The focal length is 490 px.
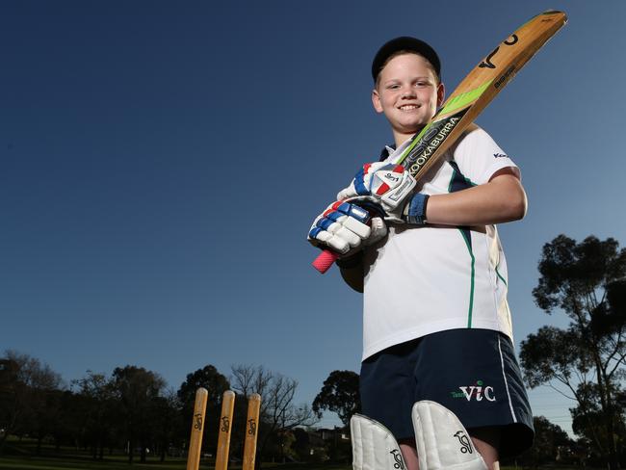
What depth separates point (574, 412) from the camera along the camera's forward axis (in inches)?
1038

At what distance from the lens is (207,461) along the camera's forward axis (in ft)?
185

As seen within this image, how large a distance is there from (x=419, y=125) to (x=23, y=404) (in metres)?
56.1

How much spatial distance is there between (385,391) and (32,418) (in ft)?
188

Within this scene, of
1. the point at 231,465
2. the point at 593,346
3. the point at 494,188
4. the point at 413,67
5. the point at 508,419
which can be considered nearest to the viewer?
the point at 508,419

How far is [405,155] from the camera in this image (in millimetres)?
2107

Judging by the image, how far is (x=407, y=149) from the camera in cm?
212

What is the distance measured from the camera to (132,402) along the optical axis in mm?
52125

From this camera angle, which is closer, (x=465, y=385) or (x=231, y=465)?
(x=465, y=385)

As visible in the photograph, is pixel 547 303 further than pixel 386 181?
Yes

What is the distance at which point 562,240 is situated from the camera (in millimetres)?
27344

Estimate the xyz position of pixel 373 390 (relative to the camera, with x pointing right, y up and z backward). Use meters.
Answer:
(0.23, -0.59, -1.85)

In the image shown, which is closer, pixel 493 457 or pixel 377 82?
pixel 493 457

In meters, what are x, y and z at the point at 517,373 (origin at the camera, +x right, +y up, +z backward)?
(0.70, -0.47, -1.66)

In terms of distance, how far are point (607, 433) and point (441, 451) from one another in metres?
27.1

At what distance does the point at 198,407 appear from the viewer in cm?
1289

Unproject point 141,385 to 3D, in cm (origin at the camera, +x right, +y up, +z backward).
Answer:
(-1890, -1657, -5378)

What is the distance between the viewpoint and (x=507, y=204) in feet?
5.85

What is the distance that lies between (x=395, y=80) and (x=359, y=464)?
5.39 ft

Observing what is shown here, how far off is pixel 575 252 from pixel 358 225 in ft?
93.9

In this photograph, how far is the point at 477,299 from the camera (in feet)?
5.63

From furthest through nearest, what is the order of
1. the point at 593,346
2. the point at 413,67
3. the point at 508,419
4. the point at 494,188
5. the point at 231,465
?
the point at 231,465, the point at 593,346, the point at 413,67, the point at 494,188, the point at 508,419

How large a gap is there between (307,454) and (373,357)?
214ft
